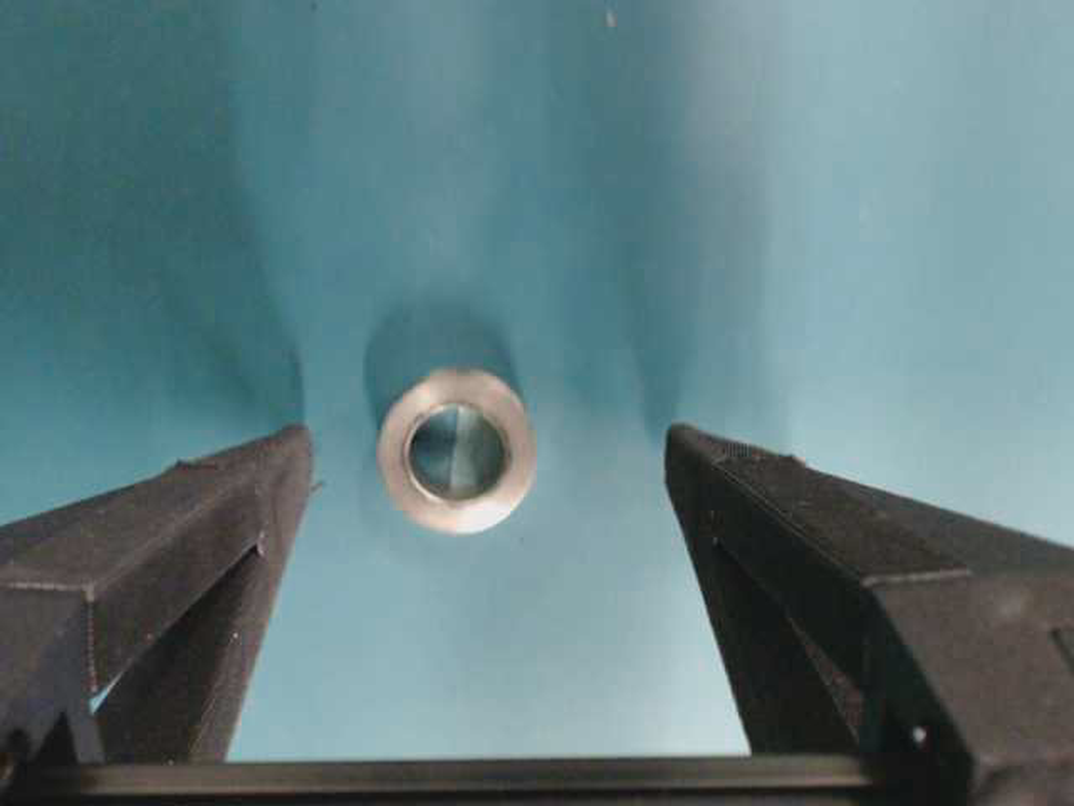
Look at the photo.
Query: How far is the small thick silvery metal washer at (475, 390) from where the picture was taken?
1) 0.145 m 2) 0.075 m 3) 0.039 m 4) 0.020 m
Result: 1
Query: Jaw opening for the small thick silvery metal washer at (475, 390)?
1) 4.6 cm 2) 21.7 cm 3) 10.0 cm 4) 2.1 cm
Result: 4
